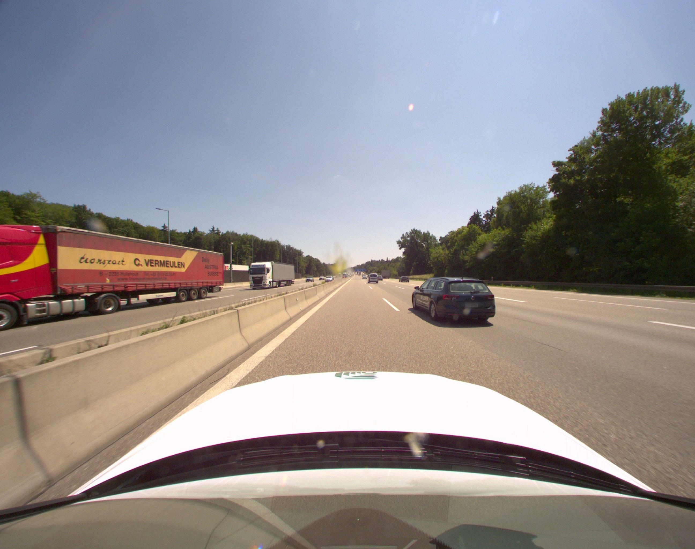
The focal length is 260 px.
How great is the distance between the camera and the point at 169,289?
1775 cm

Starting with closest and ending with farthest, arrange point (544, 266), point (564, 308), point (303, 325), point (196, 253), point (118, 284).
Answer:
point (303, 325)
point (564, 308)
point (118, 284)
point (196, 253)
point (544, 266)

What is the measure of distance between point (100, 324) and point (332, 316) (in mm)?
8822

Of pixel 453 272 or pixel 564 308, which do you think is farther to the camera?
pixel 453 272

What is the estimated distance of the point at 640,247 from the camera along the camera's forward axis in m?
21.8

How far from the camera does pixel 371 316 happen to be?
31.0 feet

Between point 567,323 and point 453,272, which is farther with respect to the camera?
point 453,272

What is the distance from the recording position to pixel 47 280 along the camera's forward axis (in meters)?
10.6

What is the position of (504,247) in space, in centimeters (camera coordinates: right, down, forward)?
(2394, -390, 4088)

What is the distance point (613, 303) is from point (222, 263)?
2763 centimetres

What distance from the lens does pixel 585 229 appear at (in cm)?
2977

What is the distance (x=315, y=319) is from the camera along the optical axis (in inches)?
341

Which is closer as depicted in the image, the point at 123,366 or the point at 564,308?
the point at 123,366

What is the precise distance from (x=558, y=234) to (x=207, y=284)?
3773 centimetres

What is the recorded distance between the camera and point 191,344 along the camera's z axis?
151 inches

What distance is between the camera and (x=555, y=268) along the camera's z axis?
3170 centimetres

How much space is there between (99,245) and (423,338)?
15.8 meters

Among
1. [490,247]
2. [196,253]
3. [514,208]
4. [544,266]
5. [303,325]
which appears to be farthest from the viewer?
[490,247]

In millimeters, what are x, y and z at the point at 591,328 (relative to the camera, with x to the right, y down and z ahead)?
(6525, 1494, 7108)

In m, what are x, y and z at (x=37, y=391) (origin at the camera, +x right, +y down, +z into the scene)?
(-2.40, 0.89, 1.98)

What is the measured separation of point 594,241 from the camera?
2591cm

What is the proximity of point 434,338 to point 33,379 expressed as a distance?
240 inches

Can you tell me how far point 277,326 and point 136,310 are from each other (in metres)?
12.4
